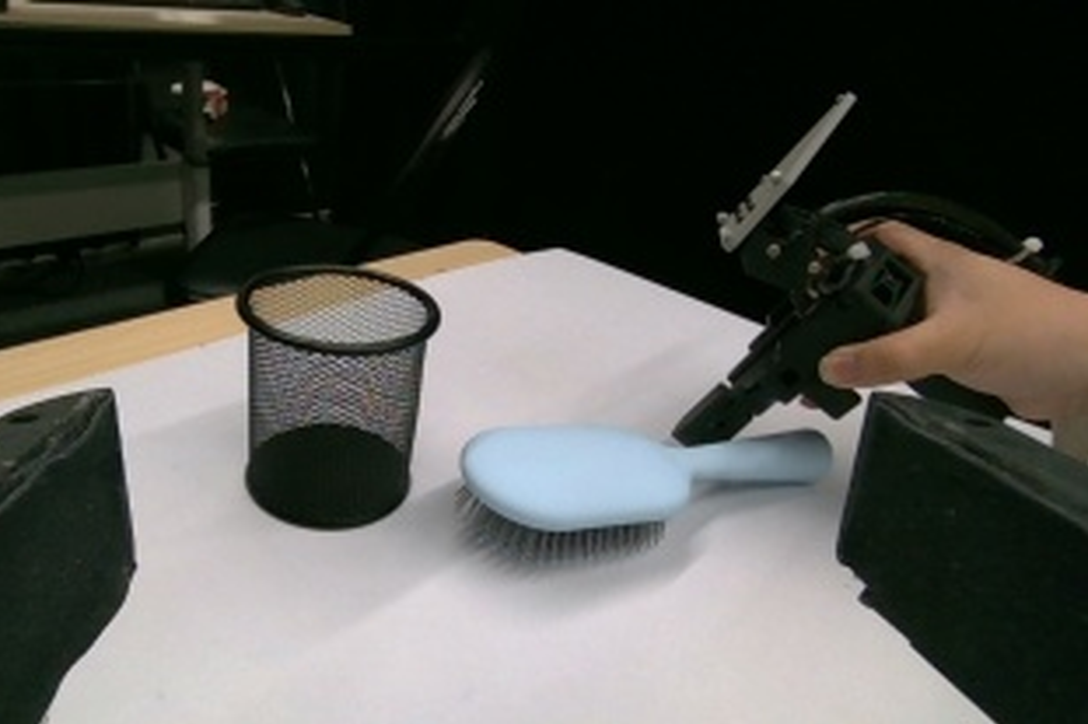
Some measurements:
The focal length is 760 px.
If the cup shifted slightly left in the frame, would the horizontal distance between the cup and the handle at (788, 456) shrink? no
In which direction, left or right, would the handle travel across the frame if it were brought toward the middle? left
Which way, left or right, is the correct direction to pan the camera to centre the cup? left
